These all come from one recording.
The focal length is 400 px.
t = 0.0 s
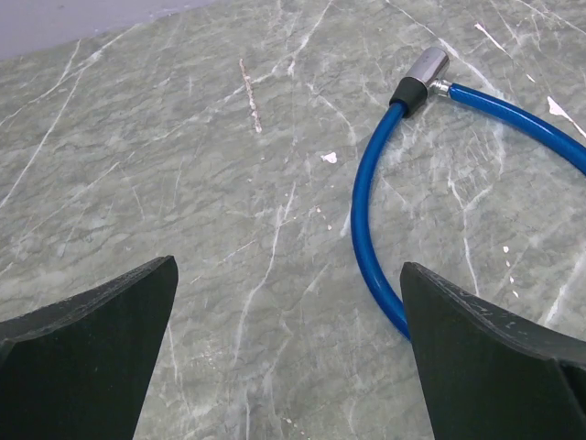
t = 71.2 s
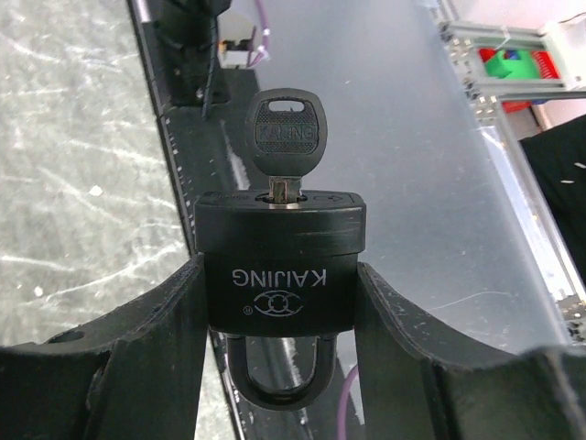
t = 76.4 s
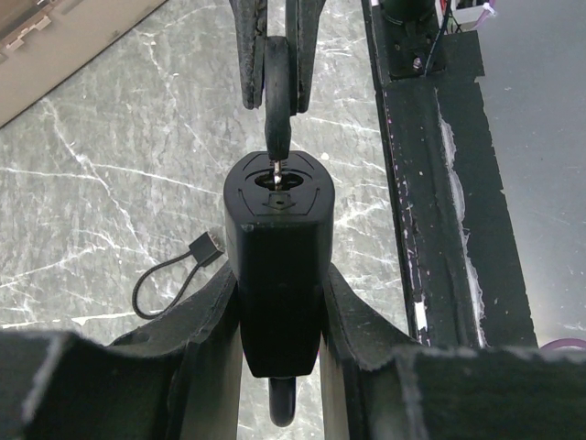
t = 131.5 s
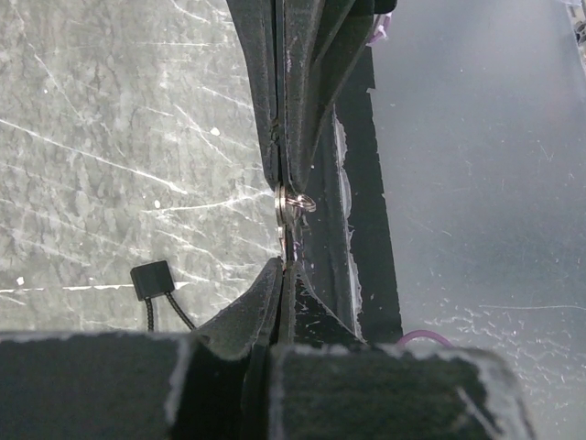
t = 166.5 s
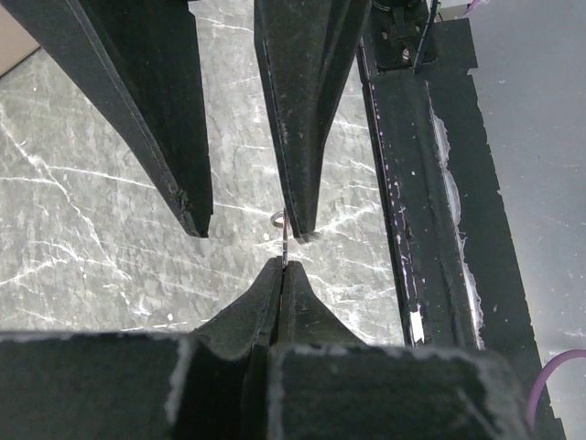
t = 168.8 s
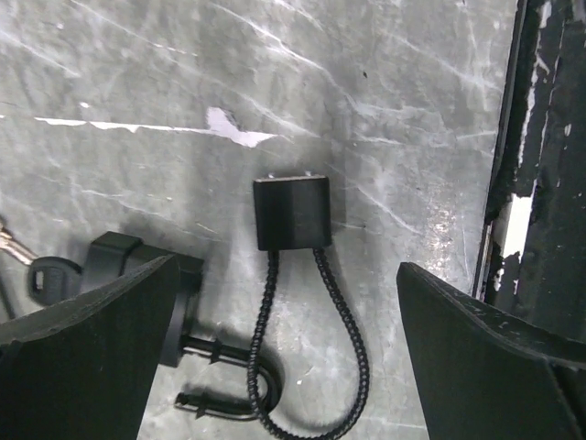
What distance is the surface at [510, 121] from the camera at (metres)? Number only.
0.175
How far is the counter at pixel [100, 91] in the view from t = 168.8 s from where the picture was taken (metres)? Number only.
0.188
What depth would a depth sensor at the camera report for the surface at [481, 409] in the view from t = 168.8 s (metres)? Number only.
0.078
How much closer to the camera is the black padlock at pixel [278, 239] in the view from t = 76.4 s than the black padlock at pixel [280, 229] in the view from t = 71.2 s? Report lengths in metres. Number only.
0.031
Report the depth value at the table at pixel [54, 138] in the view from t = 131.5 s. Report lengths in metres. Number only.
0.418
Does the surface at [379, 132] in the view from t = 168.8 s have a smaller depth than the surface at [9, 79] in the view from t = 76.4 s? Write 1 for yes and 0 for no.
1
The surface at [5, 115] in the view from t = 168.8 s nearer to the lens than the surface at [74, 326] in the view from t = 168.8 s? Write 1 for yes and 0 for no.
0
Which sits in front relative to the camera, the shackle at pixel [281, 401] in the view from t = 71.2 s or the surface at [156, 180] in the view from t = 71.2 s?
shackle at pixel [281, 401] in the view from t = 71.2 s
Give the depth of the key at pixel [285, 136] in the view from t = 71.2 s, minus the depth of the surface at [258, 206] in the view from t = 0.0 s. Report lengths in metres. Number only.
-0.158
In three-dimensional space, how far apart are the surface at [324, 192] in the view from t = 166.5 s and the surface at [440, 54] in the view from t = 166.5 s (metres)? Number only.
0.213
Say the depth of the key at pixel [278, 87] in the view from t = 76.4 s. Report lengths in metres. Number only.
0.090
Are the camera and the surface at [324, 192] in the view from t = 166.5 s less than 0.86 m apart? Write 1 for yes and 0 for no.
1
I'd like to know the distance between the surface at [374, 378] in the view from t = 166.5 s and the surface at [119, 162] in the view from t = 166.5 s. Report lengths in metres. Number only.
0.528
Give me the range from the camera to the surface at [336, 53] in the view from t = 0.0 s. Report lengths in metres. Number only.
0.369
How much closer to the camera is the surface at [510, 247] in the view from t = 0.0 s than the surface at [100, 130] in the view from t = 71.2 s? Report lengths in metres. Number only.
0.178
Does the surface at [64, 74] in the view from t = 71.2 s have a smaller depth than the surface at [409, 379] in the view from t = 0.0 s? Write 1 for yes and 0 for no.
0
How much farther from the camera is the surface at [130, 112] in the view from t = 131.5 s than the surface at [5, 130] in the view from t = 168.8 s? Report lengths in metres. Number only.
0.247
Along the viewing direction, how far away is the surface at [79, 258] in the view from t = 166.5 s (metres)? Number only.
0.486
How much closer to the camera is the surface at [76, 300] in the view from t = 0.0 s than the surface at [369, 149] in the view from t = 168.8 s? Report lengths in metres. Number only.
0.082
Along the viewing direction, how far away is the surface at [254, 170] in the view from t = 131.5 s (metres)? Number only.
0.456
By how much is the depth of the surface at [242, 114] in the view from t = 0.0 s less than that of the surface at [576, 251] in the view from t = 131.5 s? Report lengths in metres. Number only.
0.181
